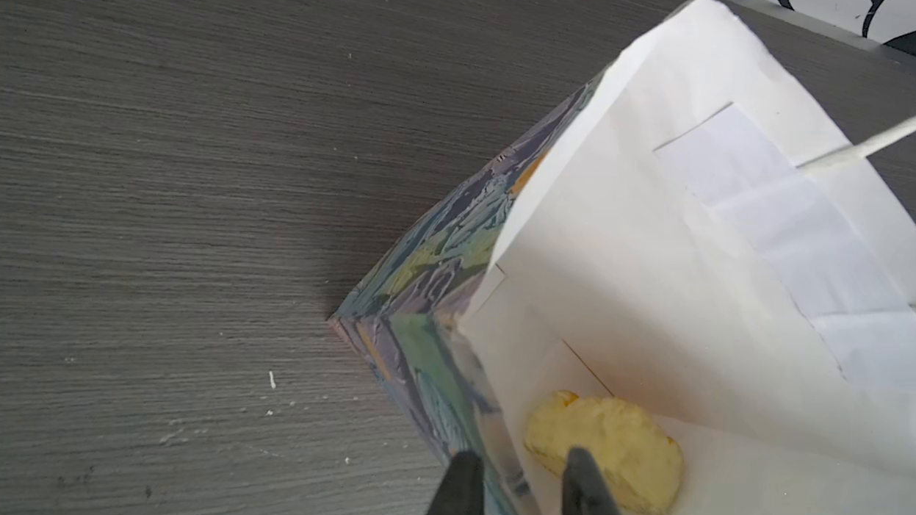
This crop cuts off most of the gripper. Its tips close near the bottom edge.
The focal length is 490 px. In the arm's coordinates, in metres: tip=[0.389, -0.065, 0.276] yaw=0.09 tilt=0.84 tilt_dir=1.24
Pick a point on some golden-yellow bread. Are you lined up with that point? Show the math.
Golden-yellow bread: at (639, 477)
Going straight down, the gripper lands at: (493, 477)
Error right in the image ≈ 0.134 m
Error up in the image ≈ -0.034 m
Image right, in the arm's axes = (cos(yaw), sin(yaw)) = (cos(0.09), sin(0.09)) = (0.996, 0.090)
Image up, in the arm's axes = (-sin(yaw), cos(yaw)) = (-0.090, 0.996)
Move = error right × image right + error up × image up = 0.134 × (0.996, 0.090) + (-0.034) × (-0.090, 0.996) = (0.137, -0.022) m
New position = tip + move = (0.389, -0.065) + (0.137, -0.022) = (0.526, -0.087) m
Distance to move = √(0.137² + (-0.022)²) = 0.139 m
Lined up (within 0.02 m)? 0.139 ≥ 0.02, so no
